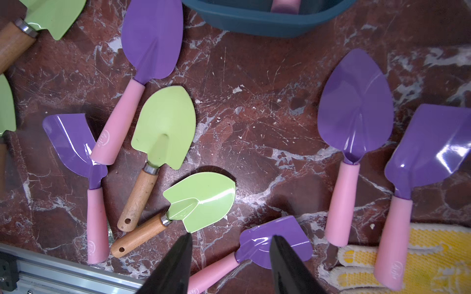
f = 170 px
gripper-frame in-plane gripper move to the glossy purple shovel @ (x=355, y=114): Right: 12.9 centimetres, up: 4.0 centimetres
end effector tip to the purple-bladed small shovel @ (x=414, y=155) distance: 22.6 centimetres
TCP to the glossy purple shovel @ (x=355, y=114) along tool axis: 10.6 centimetres
